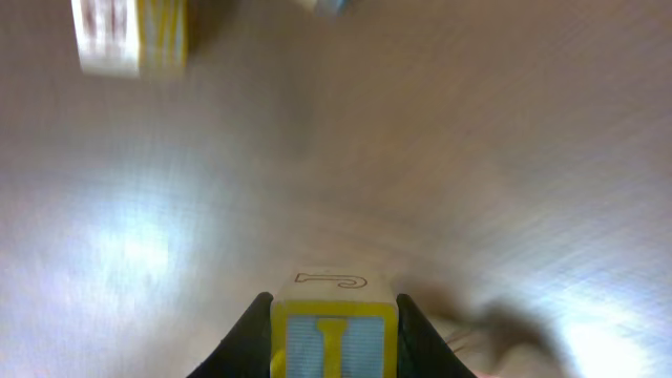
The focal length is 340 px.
If you measured straight from point [186, 89] to point [631, 188] with a ruler, what would you get?
approx. 21.0 cm
For the log: distance between point [227, 110] and point [440, 53]?
approx. 10.6 cm
I'd like to know the distance between point [65, 135] and point [529, 98].
approx. 25.2 cm
Which is the more distant of point [186, 89] and point [223, 330]?
point [223, 330]
Guess how far point [65, 135] is from the lens.
approx. 20.4 cm
Please report the distance between the lens and point [440, 53].
approx. 14.4 cm
Point [631, 188] is how far from the camera?
approx. 13.9 cm
